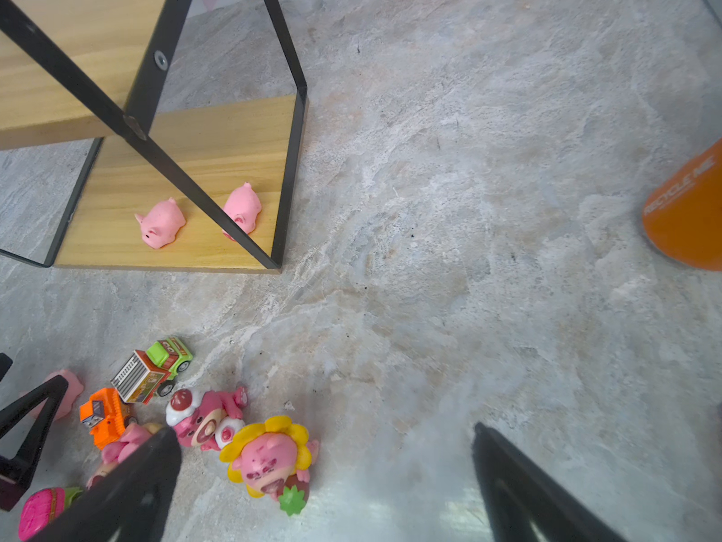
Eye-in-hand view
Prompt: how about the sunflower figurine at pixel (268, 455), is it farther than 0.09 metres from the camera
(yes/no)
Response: Yes.

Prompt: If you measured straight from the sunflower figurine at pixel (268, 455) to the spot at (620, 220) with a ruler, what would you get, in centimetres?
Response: Approx. 29.2 centimetres.

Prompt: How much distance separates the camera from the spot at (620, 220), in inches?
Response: Approx. 9.8 inches.

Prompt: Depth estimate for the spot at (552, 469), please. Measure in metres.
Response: Approx. 0.203 metres.

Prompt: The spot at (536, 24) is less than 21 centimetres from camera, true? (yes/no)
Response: No.

